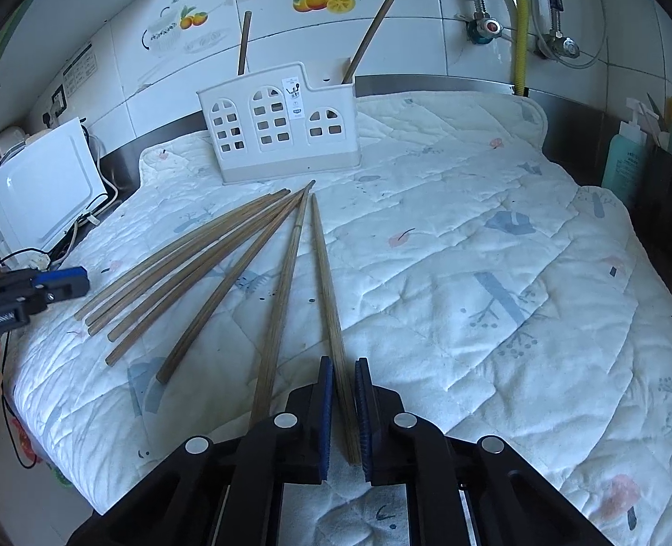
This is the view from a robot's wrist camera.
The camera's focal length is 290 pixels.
depth margin the surface at (x=427, y=67) over the surface at (x=306, y=382): 231mm
the surface at (x=112, y=414) range from camera: 115mm
the surface at (x=122, y=283) observed depth: 217mm
the surface at (x=433, y=73) depth estimate: 359mm
the surface at (x=147, y=118) depth value: 469mm
